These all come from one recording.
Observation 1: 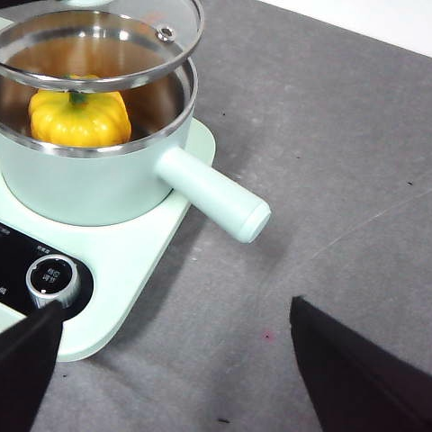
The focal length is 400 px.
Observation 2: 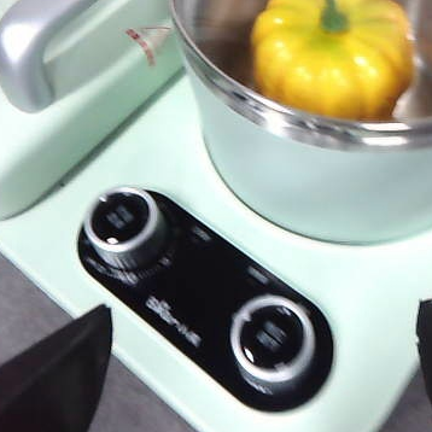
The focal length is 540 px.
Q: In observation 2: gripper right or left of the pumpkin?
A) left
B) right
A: A
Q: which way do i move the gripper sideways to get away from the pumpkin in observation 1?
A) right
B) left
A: A
